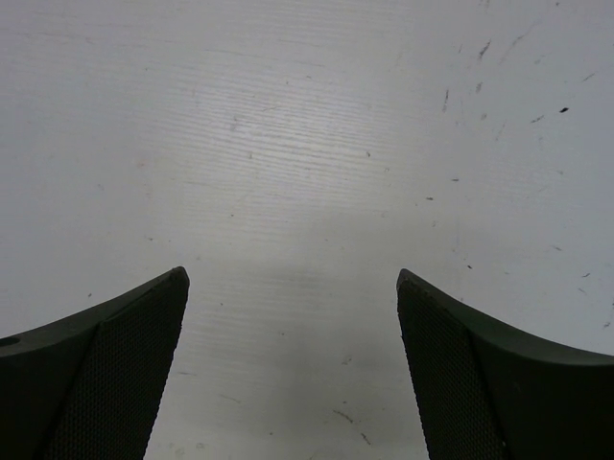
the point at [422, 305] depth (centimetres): 11.4
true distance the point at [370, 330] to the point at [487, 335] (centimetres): 18.5
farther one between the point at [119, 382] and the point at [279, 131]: point at [279, 131]
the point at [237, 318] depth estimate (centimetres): 26.4
